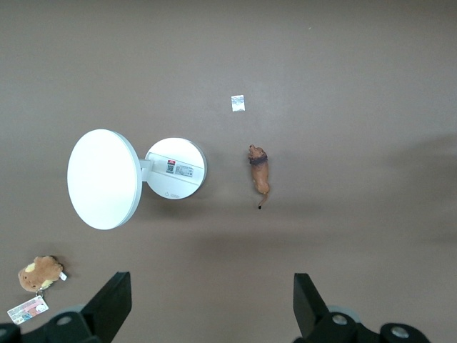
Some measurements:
> How far must the jaws travel forward to reach the level of the white stand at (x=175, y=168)? Reply in plain English.
14.5 inches more.
> In your own frame, how far and which ways do you need to move to touch the orange-brown lion statue? Reply in plain English.
Travel 2.4 inches right, 1.2 inches up and 13.4 inches forward.
> Tell me the sideways distance I'd have to cover to line up with the white stand. Reply in plain English.
3.8 inches left to line up with the white stand.
> Up or down from the gripper's aim in the wrist cam: how far to the white stand? Reply in plain English.
About 1.6 inches up.
